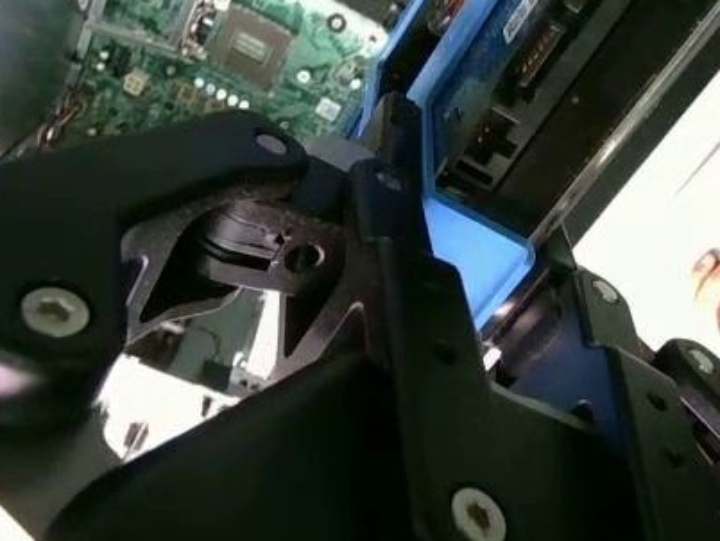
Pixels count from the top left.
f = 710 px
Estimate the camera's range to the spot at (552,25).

~0.125 meters

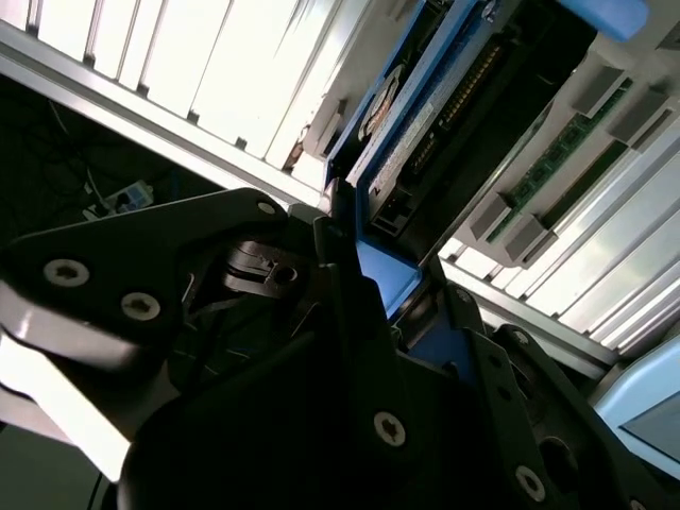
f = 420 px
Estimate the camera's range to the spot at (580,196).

~0.305 meters

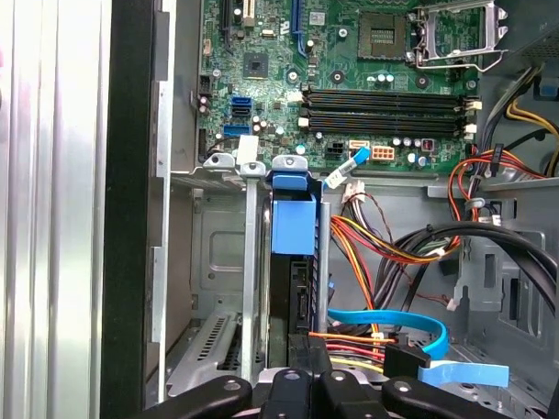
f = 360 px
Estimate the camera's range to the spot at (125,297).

~0.161 meters

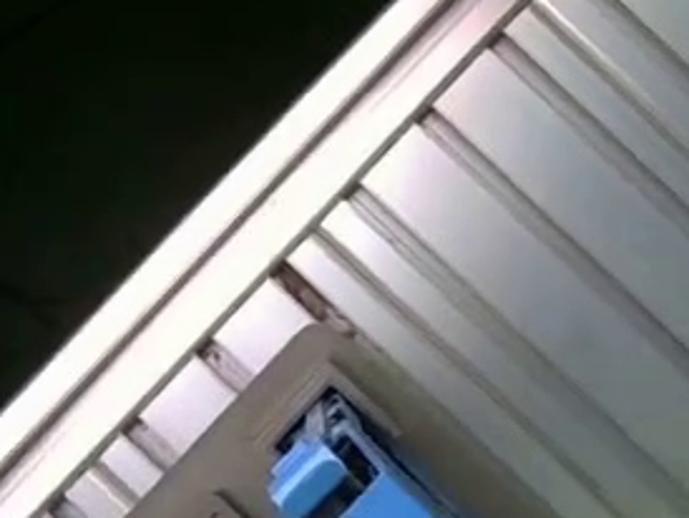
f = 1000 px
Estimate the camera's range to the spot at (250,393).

~0.365 meters

